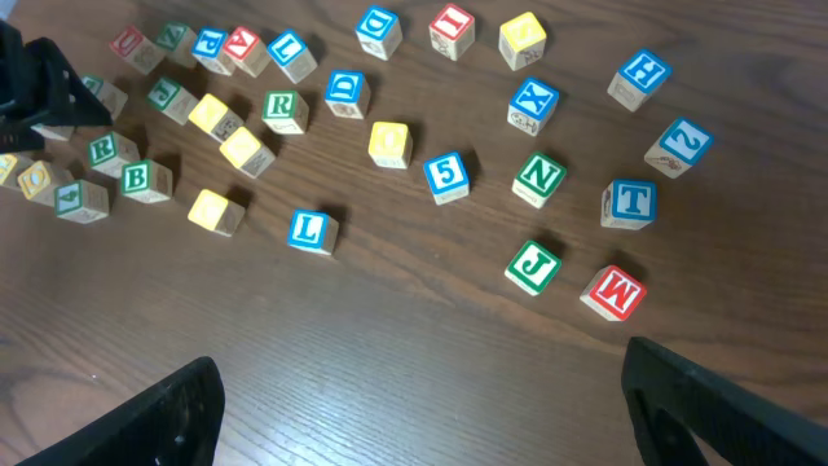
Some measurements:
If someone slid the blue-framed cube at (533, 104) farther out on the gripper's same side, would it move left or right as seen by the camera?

right

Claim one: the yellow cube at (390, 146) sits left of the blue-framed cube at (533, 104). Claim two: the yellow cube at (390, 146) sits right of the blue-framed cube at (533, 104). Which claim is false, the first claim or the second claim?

the second claim

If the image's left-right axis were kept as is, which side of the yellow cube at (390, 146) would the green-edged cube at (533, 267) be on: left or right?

right

